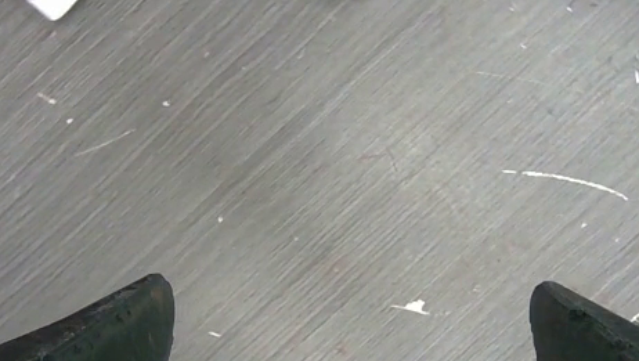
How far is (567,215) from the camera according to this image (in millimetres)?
352

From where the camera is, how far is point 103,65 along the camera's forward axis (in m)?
0.35

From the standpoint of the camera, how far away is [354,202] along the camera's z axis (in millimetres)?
354

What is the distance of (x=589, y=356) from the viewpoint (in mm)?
104

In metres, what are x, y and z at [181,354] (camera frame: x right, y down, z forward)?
(-0.082, 0.105, 0.360)

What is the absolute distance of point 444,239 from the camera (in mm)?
354

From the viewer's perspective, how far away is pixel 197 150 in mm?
354

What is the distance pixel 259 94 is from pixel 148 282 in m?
0.23

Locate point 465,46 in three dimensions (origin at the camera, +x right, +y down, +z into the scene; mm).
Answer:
(86, -78, 348)

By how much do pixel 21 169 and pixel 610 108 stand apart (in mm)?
347

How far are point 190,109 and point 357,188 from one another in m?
0.11

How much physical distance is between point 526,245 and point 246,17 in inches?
8.35

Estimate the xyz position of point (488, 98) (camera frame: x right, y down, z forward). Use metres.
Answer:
(0.100, -0.048, 0.349)

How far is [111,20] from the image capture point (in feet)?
1.15

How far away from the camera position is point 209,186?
355mm

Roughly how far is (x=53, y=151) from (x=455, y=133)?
23.4cm

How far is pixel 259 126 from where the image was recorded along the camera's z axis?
352mm

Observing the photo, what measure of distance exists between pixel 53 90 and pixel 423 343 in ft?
0.86
